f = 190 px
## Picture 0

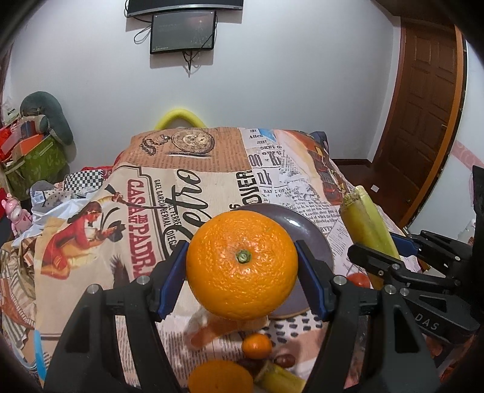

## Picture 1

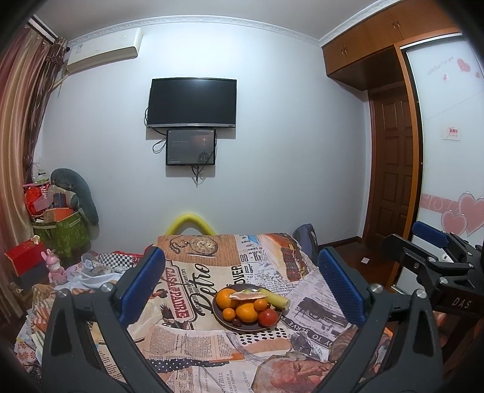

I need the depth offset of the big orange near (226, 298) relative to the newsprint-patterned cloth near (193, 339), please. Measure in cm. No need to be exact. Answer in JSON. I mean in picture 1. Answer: {"answer_cm": 10}
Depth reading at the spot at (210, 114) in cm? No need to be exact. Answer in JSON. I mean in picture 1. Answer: {"answer_cm": 138}
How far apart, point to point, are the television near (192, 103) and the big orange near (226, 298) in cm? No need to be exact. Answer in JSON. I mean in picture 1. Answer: {"answer_cm": 139}
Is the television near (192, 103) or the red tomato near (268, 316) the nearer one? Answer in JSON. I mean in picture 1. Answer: {"answer": "red tomato"}
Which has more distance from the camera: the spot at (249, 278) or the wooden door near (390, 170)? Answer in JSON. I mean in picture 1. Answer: {"answer": "wooden door near (390, 170)"}
